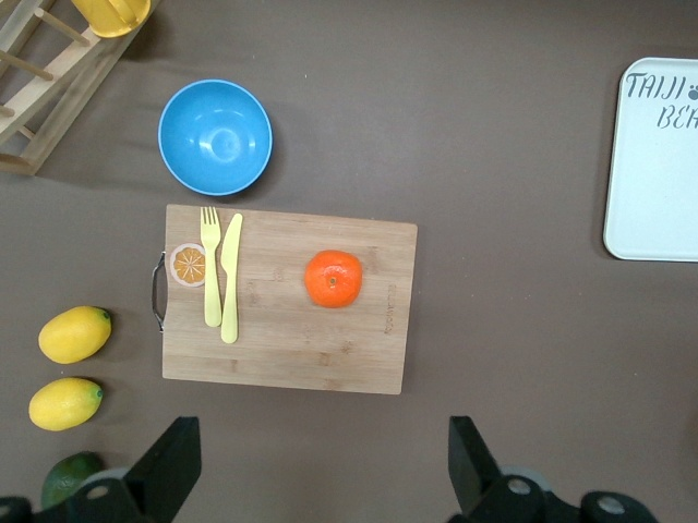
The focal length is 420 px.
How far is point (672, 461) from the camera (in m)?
0.63
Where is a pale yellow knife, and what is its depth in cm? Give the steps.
Position in the image: (231, 244)
Edges: (226, 342), (232, 218)
Span in the image = sqrt((232 - 226)**2 + (342 - 218)**2) = 124 px
True span ~ 16.6 cm
Distance = focal length * true span / span in the image = 420 * 16.6 / 124 = 56.2 cm
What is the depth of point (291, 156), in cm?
55.8
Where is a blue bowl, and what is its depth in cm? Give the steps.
Position in the image: (214, 131)
Edges: (215, 80), (215, 195)
Span in the image = 195 - 80 = 115 px
True span ~ 13.5 cm
Distance = focal length * true span / span in the image = 420 * 13.5 / 115 = 49.3 cm
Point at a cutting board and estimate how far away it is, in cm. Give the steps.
Position in the image: (297, 343)
Edges: (168, 290), (409, 309)
Span in the image = sqrt((409 - 168)**2 + (309 - 290)**2) = 242 px
True span ~ 32.3 cm
Distance = focal length * true span / span in the image = 420 * 32.3 / 242 = 56.1 cm
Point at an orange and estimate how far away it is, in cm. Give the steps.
Position in the image: (333, 272)
Edges: (304, 278), (361, 278)
Span in the image = 361 - 304 = 57 px
True span ~ 6.9 cm
Distance = focal length * true span / span in the image = 420 * 6.9 / 57 = 50.8 cm
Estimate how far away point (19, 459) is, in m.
0.59
